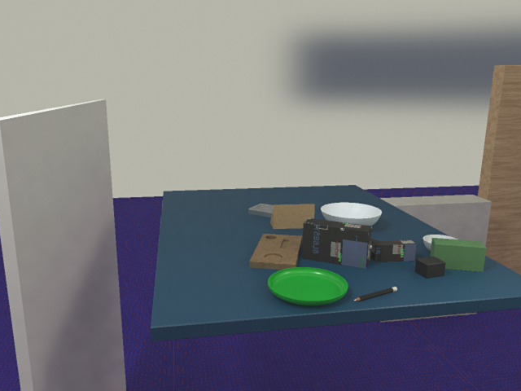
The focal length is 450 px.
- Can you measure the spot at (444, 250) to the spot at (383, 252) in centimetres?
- 14 centimeters
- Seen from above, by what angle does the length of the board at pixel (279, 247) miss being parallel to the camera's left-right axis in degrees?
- 81 degrees
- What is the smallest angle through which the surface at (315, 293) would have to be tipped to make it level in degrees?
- 0 degrees
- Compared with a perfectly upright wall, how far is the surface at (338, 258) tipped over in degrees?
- 0 degrees
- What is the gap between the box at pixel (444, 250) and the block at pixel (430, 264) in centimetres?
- 1 centimeter
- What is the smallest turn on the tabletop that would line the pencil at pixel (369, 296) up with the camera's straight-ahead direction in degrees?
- 61 degrees
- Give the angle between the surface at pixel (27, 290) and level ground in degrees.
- 90 degrees
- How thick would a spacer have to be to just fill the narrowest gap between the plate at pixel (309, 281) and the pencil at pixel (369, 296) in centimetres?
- 2 centimeters
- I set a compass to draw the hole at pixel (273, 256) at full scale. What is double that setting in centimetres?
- 4 centimeters
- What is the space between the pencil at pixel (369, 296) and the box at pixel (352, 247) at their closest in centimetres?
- 12 centimeters
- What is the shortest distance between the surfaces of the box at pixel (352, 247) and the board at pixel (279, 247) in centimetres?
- 1 centimeter
